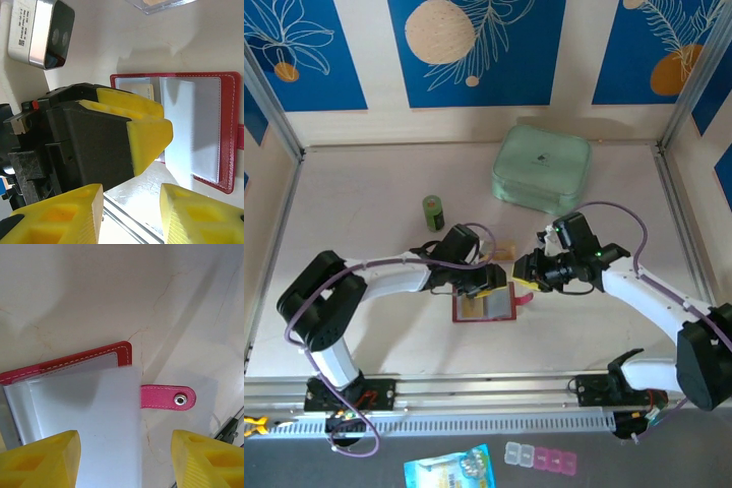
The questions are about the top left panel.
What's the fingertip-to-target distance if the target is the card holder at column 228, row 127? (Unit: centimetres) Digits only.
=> 10.1
